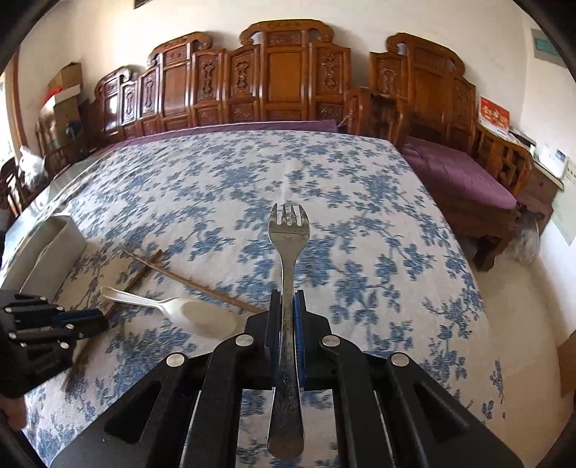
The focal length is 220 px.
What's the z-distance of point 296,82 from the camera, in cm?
95.2 centimetres

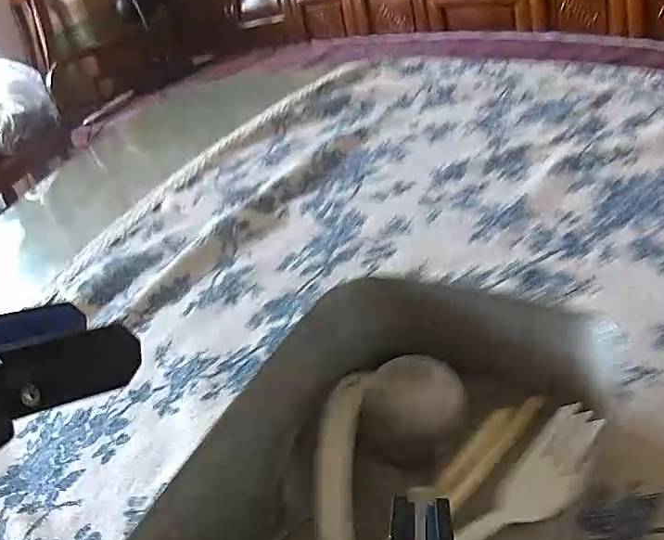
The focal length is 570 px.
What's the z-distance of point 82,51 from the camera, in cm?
162.2 centimetres

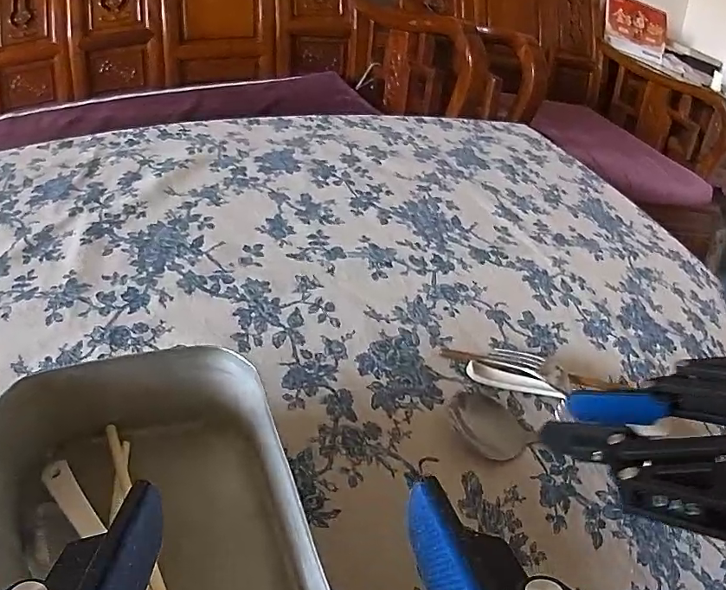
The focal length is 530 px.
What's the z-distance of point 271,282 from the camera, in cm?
36.7 centimetres

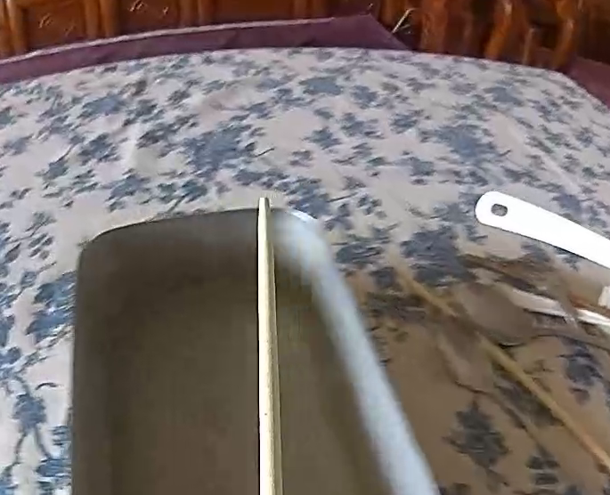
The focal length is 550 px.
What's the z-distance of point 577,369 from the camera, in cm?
29.0 centimetres

